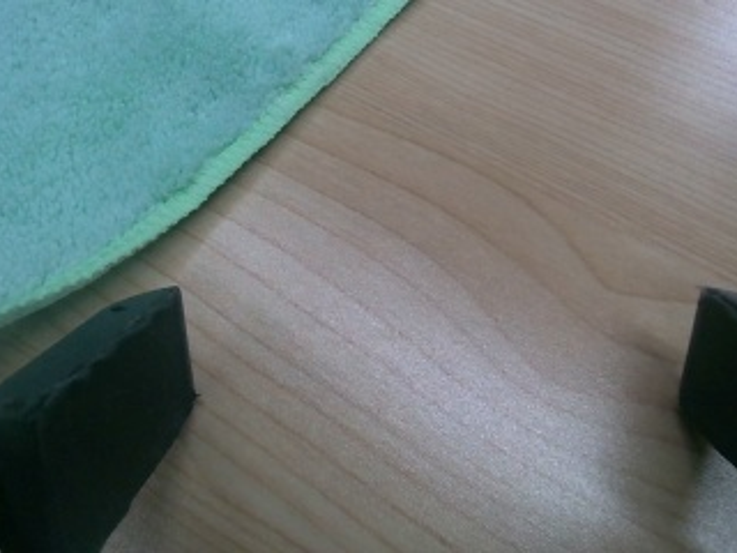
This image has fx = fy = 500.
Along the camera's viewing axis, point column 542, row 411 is 10 cm out.
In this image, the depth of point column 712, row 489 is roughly 9 cm.
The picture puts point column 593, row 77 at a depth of 13 cm.
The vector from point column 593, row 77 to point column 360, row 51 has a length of 6 cm.
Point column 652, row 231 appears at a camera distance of 11 cm.
